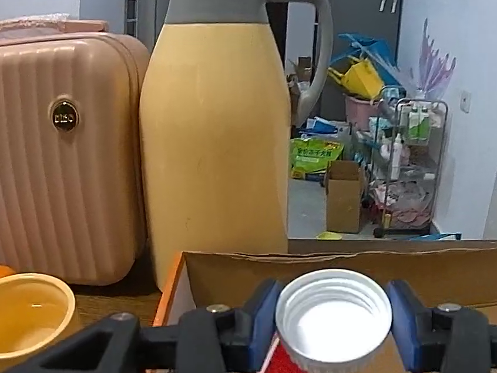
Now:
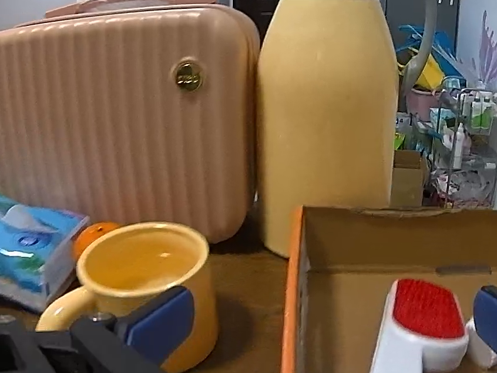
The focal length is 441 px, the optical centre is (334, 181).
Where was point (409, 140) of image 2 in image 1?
[348, 150]
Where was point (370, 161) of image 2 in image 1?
[259, 200]
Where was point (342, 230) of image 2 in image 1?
[228, 276]
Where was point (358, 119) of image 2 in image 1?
[241, 157]
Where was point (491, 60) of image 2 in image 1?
[431, 69]
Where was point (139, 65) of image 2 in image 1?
[19, 102]
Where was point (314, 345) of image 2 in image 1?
out of view
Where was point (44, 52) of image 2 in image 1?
out of view
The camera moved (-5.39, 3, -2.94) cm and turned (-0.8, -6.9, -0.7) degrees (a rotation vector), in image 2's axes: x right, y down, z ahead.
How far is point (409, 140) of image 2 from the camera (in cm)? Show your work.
Match in image 1: (348, 150)
Lens distortion: small
Without the rotation = (348, 150) rotated by (0.8, 6.9, 0.7) degrees = (402, 144)
Parallax in x = 402 - 409 = -7 px, too small to triangulate
Estimated depth ≈ 269.8 cm
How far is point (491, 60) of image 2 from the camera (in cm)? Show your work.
Match in image 1: (431, 69)
Lens distortion: too large to triangulate
Estimated depth ≈ 216.4 cm
